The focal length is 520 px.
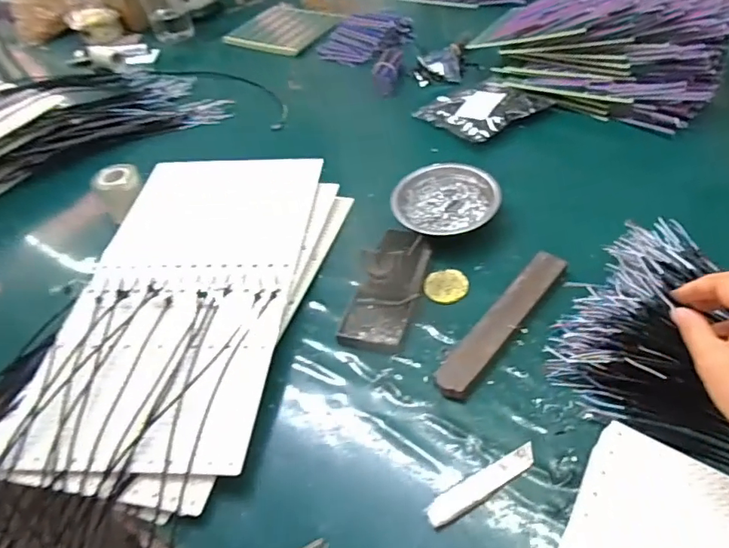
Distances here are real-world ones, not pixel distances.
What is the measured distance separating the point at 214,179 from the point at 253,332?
273 mm

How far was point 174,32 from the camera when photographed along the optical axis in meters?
1.196

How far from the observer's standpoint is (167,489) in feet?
1.516

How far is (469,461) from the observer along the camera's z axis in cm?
44.3

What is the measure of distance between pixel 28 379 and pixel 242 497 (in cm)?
26.7

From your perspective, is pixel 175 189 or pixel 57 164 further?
pixel 57 164

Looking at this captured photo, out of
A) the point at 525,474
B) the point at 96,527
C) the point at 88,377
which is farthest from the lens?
the point at 88,377

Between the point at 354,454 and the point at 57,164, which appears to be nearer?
the point at 354,454

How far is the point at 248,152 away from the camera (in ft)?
2.717

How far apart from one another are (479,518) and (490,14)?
1031 millimetres

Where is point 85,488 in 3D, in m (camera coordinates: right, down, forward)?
(-0.237, 0.185, 0.478)

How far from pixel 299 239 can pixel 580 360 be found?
340 millimetres

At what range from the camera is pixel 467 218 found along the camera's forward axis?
0.643 m

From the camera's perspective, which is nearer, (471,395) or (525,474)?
(525,474)

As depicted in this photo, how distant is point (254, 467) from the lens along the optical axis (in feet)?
1.536

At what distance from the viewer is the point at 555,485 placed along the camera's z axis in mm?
417

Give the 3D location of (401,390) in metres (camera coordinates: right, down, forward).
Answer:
(0.038, 0.113, 0.504)

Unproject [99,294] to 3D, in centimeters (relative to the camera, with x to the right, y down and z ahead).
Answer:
(-28.5, 2.2, 60.3)

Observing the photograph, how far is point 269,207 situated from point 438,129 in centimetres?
29.0

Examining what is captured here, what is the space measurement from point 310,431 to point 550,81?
633mm

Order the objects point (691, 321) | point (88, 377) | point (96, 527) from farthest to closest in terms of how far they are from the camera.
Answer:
point (88, 377) > point (96, 527) > point (691, 321)

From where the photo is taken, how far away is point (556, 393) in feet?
1.542

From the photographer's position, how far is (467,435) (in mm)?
460
